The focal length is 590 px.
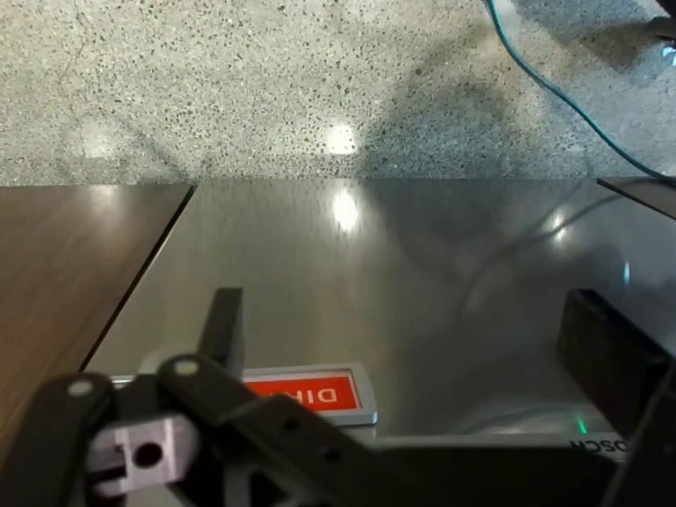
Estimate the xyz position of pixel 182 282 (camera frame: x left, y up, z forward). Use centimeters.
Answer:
(13.6, -2.5, 50.6)

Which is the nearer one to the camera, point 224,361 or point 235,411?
point 235,411

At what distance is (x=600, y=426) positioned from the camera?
32.0 centimetres

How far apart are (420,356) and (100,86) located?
0.724m

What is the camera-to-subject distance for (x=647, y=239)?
654 millimetres

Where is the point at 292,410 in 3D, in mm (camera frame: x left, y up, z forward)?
(7, -25, 95)

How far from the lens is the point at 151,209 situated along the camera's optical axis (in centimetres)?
73.0

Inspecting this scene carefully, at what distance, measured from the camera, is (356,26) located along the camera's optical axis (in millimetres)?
889

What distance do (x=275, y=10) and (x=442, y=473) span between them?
0.881 metres

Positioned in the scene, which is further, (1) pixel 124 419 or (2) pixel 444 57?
(2) pixel 444 57

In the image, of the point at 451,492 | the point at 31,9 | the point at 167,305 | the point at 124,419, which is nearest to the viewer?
the point at 451,492

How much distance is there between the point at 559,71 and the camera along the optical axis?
3.077 ft

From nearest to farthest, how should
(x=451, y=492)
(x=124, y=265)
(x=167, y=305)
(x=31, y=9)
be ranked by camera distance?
(x=451, y=492), (x=167, y=305), (x=124, y=265), (x=31, y=9)

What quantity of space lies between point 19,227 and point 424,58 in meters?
0.623

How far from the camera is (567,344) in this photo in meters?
0.163

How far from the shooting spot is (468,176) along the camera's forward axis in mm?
985

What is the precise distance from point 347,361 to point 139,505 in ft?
0.548

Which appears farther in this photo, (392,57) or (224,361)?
(392,57)

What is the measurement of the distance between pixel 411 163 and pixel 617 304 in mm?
524

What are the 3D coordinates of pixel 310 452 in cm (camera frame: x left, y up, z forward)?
(0.4, -2.9, 8.5)

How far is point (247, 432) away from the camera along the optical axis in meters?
0.088

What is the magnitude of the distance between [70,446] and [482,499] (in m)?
0.062

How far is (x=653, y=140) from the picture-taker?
98.9 centimetres
